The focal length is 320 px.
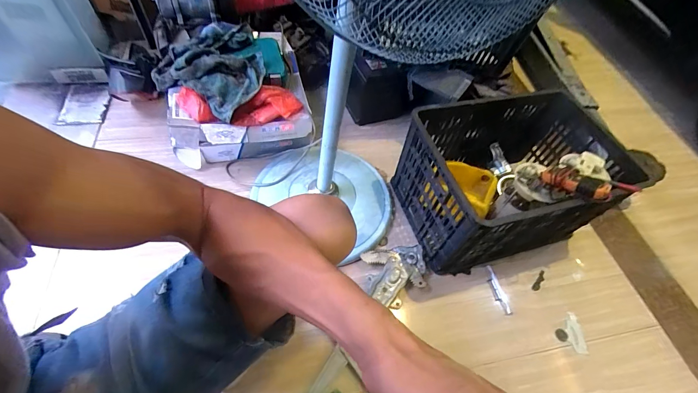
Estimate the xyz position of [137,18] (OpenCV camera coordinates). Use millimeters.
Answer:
(-666, -561, 1002)

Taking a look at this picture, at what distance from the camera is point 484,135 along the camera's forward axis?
96.0 cm

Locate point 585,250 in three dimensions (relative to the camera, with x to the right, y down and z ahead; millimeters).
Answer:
(674, 155, 909)

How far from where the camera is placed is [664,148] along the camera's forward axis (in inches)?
47.65

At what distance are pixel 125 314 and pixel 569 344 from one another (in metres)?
0.897

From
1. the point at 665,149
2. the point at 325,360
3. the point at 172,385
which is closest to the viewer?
the point at 172,385

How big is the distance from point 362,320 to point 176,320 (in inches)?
9.07

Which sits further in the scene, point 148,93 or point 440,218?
point 148,93

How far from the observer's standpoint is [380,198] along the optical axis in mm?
912

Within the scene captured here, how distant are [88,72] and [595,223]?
1.590 m

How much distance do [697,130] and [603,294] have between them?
2.860ft

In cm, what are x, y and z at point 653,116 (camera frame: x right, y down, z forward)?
(123.8, -32.6, 129.4)

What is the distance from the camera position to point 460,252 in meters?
0.738

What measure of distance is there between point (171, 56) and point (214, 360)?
2.752 feet

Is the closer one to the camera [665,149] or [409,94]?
[409,94]

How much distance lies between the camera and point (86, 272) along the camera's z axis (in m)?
0.762

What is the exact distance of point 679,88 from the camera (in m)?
1.415

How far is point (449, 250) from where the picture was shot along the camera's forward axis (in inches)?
28.88

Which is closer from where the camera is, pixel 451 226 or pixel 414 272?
pixel 451 226

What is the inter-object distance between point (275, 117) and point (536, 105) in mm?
717

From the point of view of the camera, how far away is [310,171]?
35.80 inches

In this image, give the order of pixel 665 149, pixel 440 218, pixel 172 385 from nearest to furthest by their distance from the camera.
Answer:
pixel 172 385
pixel 440 218
pixel 665 149

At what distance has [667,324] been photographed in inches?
31.93
